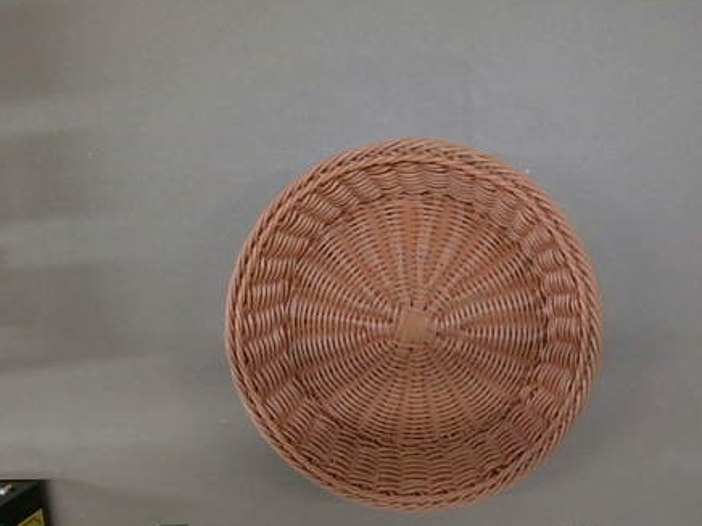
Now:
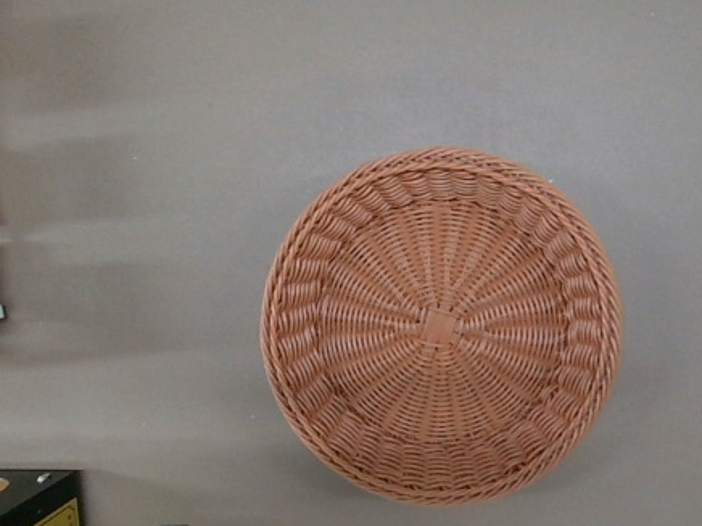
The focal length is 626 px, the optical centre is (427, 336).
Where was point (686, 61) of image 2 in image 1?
[667, 43]
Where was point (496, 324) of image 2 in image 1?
[472, 322]
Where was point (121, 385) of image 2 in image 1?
[84, 391]
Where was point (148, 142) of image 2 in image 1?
[103, 136]
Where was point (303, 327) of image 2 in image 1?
[271, 329]
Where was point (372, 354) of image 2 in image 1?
[344, 356]
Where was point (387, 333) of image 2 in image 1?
[359, 334]
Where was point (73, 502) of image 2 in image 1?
[38, 514]
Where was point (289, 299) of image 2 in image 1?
[254, 301]
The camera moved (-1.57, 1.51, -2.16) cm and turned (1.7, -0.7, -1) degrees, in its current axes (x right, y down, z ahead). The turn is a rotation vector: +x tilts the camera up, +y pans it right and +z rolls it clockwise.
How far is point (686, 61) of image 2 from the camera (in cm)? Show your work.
Same point in image 1: (667, 43)
Lens distortion: small
Without the rotation = (667, 43) rotated by (-1.7, 0.7, 1) degrees = (677, 68)
Parallax in x = 677 - 686 = -9 px, too small to triangulate
Estimated depth ≈ 52.3 cm
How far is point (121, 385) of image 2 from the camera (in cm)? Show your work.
Same point in image 1: (84, 391)
Lens distortion: small
Without the rotation = (84, 391) rotated by (-1.7, 0.7, 1) degrees = (92, 403)
Parallax in x = 92 - 121 = -29 px
Pixels from centre = 92 - 427 = -335 px
Depth = (focal length × move right - pixels from centre × move ahead) / parallax = (626 × (-1.57) - (-335) × (-2.16)) / (-29) = (-982.82 - 723.6) / (-29) = -1706.42 / (-29) = 58.8 cm
